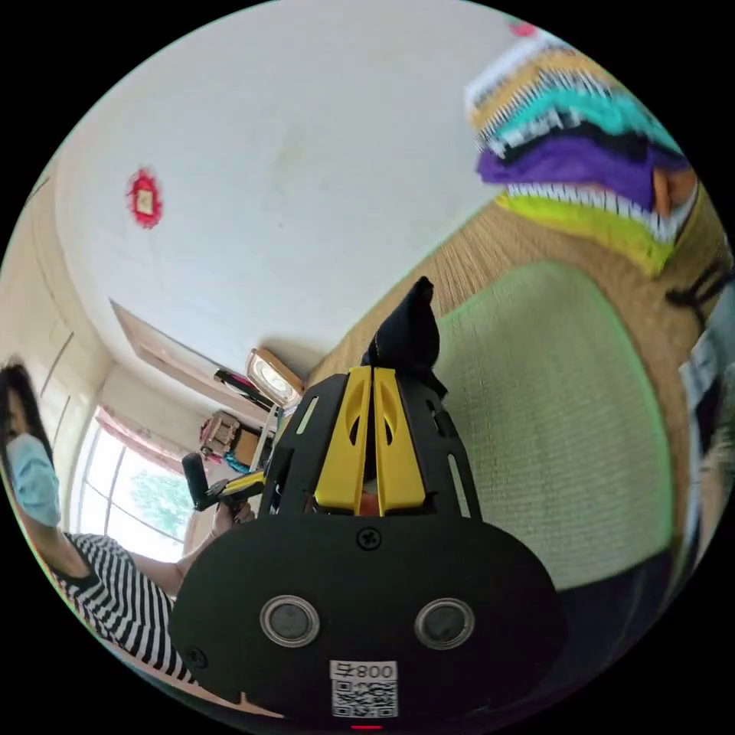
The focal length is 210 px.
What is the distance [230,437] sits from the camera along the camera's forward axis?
6.166ft

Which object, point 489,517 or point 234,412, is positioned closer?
point 489,517

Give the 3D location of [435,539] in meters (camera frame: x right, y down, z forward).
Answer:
(0.017, 0.041, 0.044)

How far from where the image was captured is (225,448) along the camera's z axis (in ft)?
5.924

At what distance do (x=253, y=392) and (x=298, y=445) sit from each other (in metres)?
1.594

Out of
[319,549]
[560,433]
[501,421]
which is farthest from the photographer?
[501,421]

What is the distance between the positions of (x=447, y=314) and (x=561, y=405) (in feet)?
0.975

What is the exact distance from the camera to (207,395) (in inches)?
69.91

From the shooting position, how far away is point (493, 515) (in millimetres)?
199

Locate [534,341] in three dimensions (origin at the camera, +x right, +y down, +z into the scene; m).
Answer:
(0.231, -0.047, 0.248)

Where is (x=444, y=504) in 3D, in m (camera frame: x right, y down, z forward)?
(0.023, 0.040, 0.057)

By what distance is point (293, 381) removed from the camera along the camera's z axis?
3.837 ft

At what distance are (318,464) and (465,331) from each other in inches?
14.65

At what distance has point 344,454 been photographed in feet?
0.237

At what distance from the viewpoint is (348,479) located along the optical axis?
2.56 inches

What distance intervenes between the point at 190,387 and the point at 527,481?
2471 millimetres

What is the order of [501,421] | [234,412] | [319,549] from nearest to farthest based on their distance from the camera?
1. [319,549]
2. [501,421]
3. [234,412]

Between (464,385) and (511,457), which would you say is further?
(464,385)

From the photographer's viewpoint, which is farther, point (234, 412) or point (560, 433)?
point (234, 412)

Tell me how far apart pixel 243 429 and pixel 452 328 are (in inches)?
91.39

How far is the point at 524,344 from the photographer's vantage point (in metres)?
0.259

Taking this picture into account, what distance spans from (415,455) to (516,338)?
11.70 inches

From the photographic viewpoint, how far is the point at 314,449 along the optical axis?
2.86 inches
